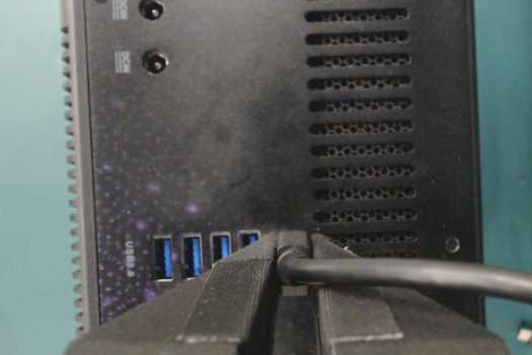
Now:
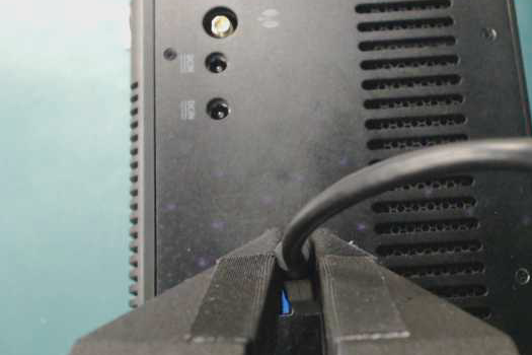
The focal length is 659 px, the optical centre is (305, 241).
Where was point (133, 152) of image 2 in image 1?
[67, 104]
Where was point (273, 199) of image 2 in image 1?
[212, 161]
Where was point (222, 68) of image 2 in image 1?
[158, 13]
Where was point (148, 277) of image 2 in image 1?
[88, 239]
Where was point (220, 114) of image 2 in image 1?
[157, 65]
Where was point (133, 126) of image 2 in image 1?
[65, 75]
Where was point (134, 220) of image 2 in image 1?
[72, 178]
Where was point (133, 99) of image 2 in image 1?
[64, 46]
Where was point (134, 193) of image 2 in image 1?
[70, 148]
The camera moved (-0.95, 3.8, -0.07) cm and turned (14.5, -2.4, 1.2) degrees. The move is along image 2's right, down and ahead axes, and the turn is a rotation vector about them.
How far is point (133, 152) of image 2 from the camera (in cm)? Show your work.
In image 1: (67, 104)
Lens distortion: small
Corrected for the turn = (67, 104) rotated by (-14.5, 2.4, -1.2) degrees = (101, 278)
Disparity in y = 278 - 152 = 126 px
Pixels from centre = 278 - 241 = 37 px
Depth = (focal length × move down - pixels from centre × move ahead) / disparity = (659 × 3.8 - 37 × (-0.07)) / 126 = (2504.2 - (-2.59)) / 126 = 2506.79 / 126 = 19.9 cm
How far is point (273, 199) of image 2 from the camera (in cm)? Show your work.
In image 1: (212, 161)
Lens distortion: small
Corrected for the turn = (212, 161) rotated by (-14.5, 2.4, -1.2) degrees = (240, 330)
Disparity in y = 330 - 199 = 131 px
Pixels from centre = 330 - 241 = 89 px
Depth = (focal length × move down - pixels from centre × move ahead) / disparity = (659 × 3.8 - 89 × (-0.07)) / 131 = (2504.2 - (-6.23)) / 131 = 2510.43 / 131 = 19.2 cm
